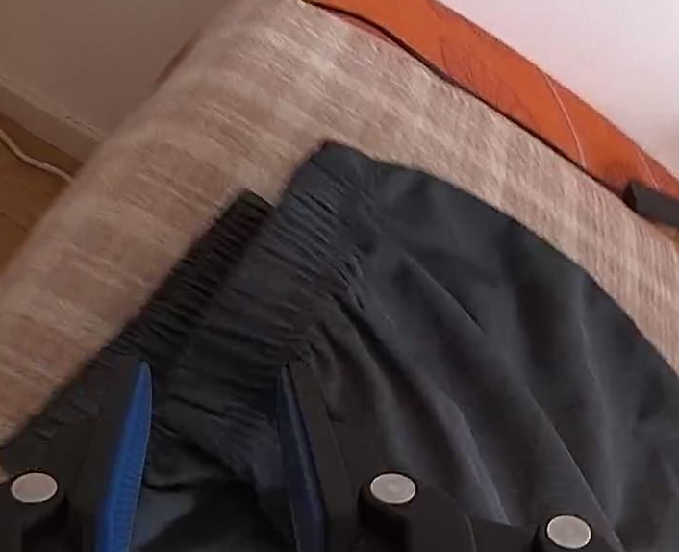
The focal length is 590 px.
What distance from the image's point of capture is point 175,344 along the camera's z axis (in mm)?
154

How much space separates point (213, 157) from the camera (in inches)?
7.90

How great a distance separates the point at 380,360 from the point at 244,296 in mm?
43

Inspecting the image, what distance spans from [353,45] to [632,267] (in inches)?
7.30

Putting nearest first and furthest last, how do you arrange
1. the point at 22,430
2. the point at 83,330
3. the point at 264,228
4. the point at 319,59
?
the point at 22,430 < the point at 83,330 < the point at 264,228 < the point at 319,59

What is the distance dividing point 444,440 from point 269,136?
12.7cm

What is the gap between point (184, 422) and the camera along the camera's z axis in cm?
13.9

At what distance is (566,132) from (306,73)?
0.595 ft

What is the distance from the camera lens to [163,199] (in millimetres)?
185

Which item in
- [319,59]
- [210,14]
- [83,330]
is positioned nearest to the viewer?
[83,330]

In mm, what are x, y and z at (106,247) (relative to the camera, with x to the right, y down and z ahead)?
(-70, -8, 169)

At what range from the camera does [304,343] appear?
16.2 cm

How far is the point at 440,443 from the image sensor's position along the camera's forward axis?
161 mm

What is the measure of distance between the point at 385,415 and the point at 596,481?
0.090 meters

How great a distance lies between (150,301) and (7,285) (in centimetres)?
4.6

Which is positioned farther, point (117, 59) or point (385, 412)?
point (117, 59)

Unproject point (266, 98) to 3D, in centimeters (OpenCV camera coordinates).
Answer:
(-2.8, -7.1, 22.6)

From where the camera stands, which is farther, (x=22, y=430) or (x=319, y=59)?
(x=319, y=59)

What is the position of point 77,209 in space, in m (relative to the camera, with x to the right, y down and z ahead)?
(-0.085, -0.021, 0.177)

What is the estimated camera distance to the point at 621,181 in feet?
1.109

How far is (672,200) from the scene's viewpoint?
331mm

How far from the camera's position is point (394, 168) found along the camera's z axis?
21.7cm

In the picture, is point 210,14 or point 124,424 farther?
point 210,14
